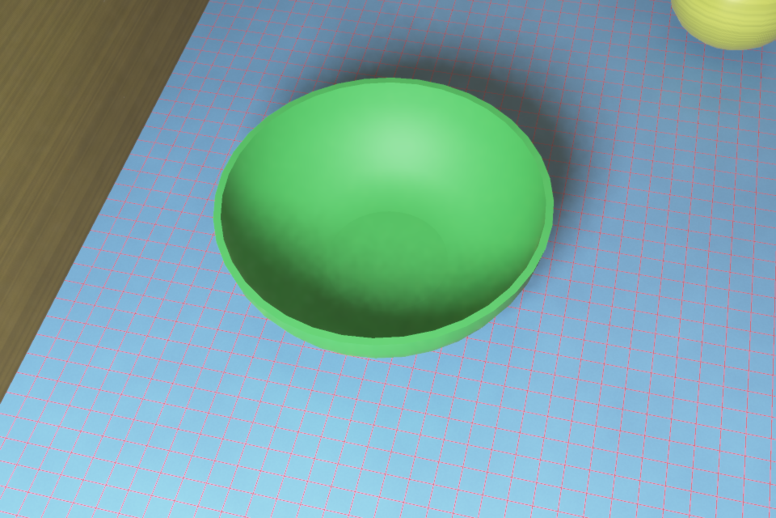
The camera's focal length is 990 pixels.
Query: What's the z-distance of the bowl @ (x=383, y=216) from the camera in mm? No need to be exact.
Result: Around 445 mm.
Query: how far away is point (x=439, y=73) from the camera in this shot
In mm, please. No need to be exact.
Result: Around 502 mm.
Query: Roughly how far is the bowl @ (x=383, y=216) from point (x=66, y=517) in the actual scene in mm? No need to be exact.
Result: Around 181 mm.
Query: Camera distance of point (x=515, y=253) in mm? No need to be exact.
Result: Around 410 mm.
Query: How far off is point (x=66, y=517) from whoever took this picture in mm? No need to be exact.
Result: Around 373 mm.
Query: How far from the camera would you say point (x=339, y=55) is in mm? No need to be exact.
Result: Around 512 mm.
